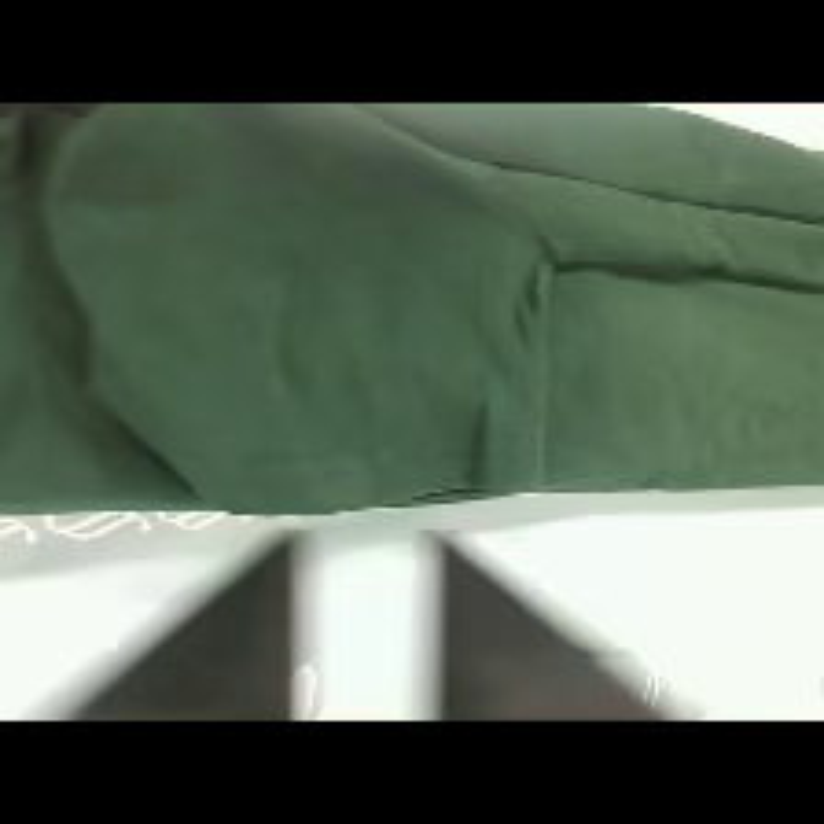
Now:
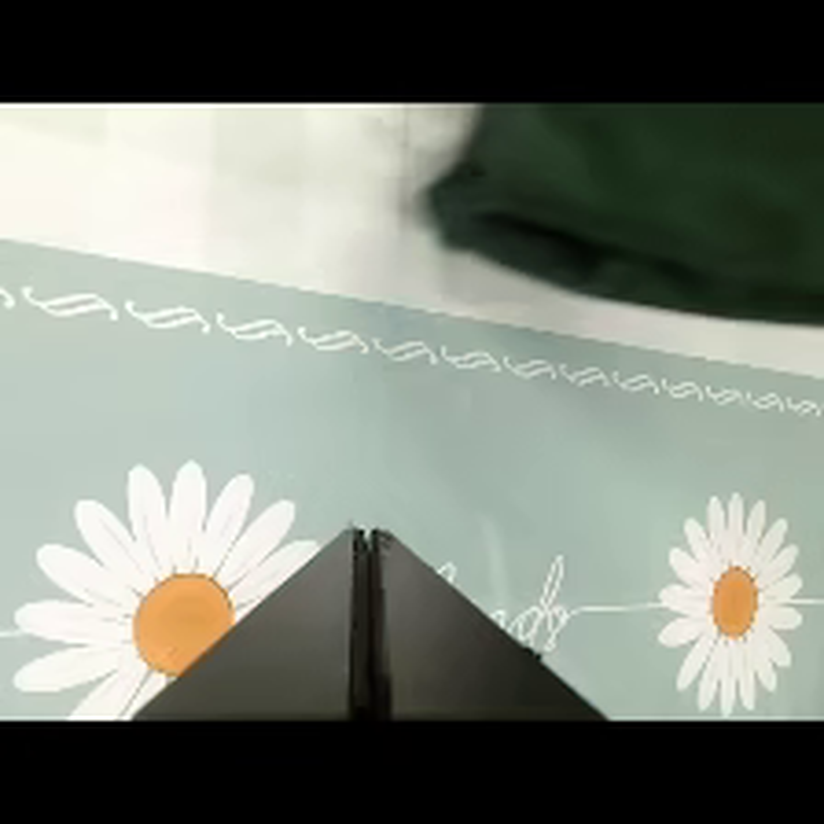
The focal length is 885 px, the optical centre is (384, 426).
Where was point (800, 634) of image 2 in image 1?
out of view
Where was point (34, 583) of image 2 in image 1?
out of view
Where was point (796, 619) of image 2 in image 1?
out of view
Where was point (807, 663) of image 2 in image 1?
out of view
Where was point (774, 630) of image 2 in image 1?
out of view
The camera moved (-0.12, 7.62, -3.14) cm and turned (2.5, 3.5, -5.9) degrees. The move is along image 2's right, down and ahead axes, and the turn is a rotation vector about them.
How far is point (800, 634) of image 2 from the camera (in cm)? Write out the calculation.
Match in image 1: out of view, so can't triangulate
Depth ≈ 51.4 cm
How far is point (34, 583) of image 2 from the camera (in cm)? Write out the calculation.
Match in image 1: out of view, so can't triangulate
Depth ≈ 29.8 cm
